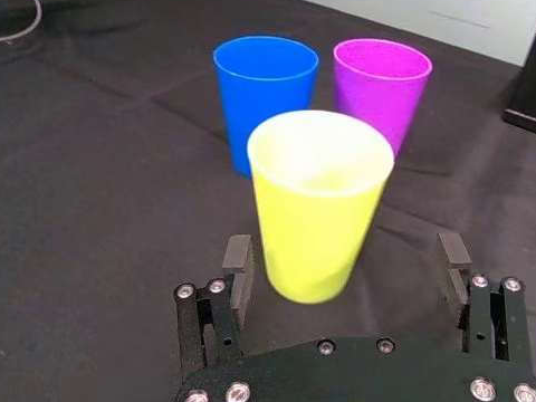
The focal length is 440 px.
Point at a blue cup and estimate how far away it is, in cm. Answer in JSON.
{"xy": [265, 65], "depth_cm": 30.1}
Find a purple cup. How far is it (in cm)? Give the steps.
Pixel: (390, 93)
Edge pixels: (335, 74), (416, 106)
Span in the image = sqrt((416 - 335)^2 + (106 - 74)^2) = 87 px
True span: about 5.5 cm
Depth = focal length * true span / span in the image = 440 * 5.5 / 87 = 27.8 cm
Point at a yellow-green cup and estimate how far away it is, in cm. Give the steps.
Pixel: (323, 165)
Edge pixels: (270, 280), (336, 113)
Span in the image = sqrt((336 - 270)^2 + (280 - 113)^2) = 180 px
True span: about 9.1 cm
Depth = focal length * true span / span in the image = 440 * 9.1 / 180 = 22.2 cm
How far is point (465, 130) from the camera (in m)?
0.379
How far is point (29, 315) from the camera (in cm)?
20.4
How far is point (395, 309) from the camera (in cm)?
22.5
